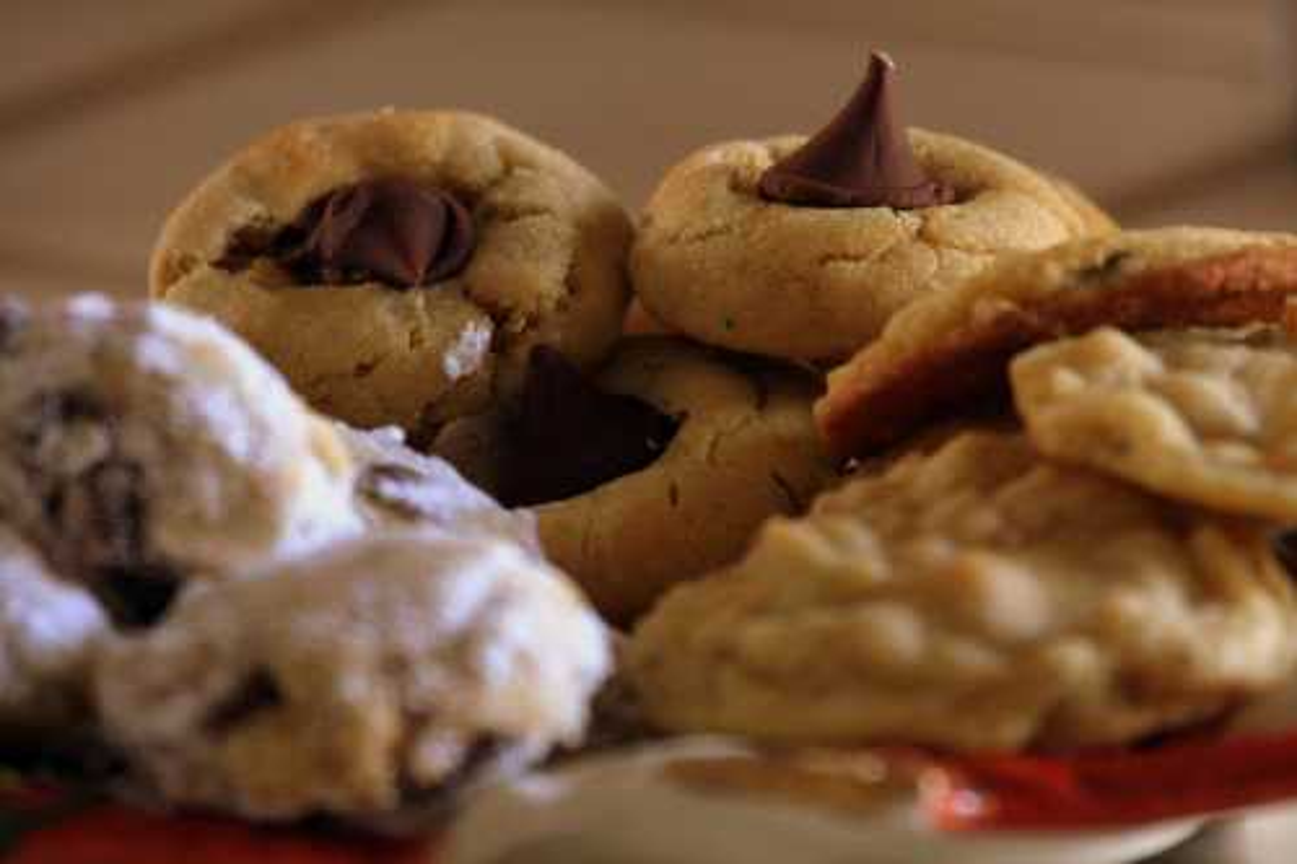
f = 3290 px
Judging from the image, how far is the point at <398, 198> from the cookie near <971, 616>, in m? 0.105
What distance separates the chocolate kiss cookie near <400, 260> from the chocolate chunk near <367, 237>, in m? 0.005
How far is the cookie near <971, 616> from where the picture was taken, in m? 0.283
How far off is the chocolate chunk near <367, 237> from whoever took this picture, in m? 0.362
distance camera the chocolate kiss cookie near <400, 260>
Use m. 0.360
